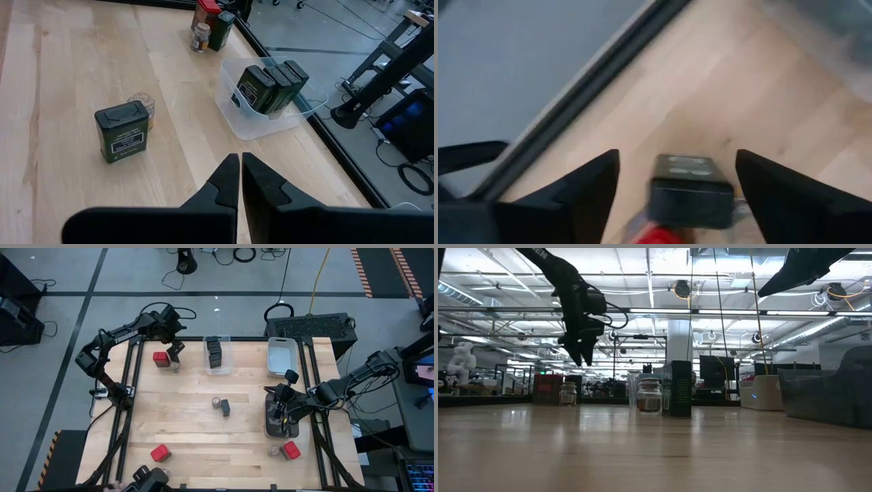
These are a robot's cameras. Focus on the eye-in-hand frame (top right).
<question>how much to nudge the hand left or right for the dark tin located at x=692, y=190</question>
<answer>right by 12 mm</answer>
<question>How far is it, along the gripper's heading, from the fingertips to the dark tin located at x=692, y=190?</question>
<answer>17 mm</answer>
